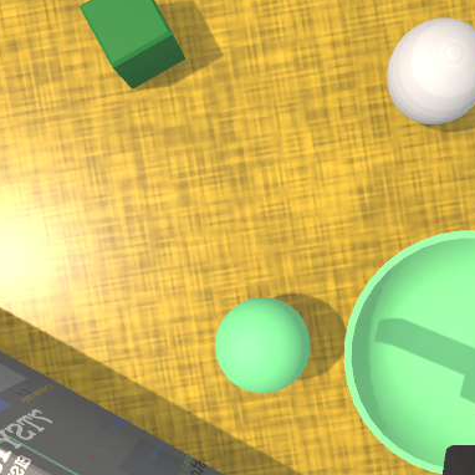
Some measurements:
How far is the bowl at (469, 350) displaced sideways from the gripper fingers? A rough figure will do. right 0.10 m
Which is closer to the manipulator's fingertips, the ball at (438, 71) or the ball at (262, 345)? the ball at (262, 345)
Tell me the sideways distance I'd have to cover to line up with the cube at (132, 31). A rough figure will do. left 0.05 m
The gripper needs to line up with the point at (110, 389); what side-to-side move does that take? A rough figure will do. left 0.07 m
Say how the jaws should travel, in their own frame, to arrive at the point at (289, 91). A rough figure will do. right 0.02 m, up 0.06 m, forward 0.17 m
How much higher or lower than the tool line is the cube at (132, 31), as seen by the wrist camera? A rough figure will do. up 0.08 m
